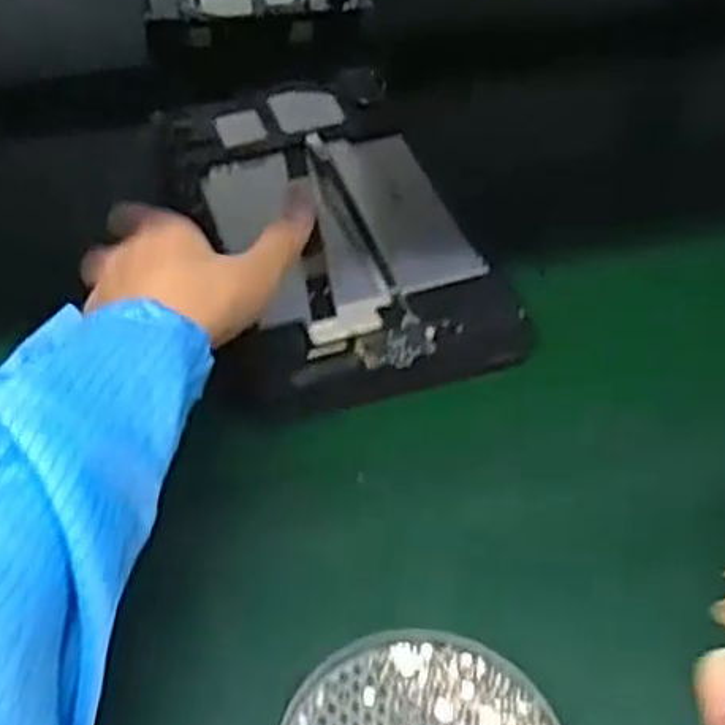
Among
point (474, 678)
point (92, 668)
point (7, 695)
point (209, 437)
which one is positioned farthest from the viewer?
point (209, 437)

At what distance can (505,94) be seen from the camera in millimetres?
713

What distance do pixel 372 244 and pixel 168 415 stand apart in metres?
0.236

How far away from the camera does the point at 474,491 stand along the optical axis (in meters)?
0.522

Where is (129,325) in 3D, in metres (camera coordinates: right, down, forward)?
(-0.088, -0.014, 0.373)

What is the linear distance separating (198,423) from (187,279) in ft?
0.344

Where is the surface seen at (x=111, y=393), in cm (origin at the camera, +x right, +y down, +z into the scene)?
(-9.0, 1.1, 35.2)

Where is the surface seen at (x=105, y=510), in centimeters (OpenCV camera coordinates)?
(-8.6, 4.9, 32.7)

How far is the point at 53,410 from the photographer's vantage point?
335 mm

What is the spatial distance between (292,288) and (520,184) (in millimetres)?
230

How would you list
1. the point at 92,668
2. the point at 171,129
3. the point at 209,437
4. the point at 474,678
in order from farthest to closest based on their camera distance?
1. the point at 171,129
2. the point at 209,437
3. the point at 474,678
4. the point at 92,668

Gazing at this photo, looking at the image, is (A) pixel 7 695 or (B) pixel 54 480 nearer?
(A) pixel 7 695

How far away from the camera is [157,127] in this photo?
2.065ft

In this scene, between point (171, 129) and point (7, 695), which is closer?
point (7, 695)

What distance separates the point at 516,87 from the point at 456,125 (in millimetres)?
48

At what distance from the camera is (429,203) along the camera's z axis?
597 mm

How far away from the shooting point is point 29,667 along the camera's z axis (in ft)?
0.953

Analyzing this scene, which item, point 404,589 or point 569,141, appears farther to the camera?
point 569,141

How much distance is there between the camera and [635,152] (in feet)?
2.260

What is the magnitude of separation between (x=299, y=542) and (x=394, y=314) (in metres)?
0.131

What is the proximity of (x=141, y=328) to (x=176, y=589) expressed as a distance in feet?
0.545

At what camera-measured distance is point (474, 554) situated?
517mm

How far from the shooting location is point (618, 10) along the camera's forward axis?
714mm
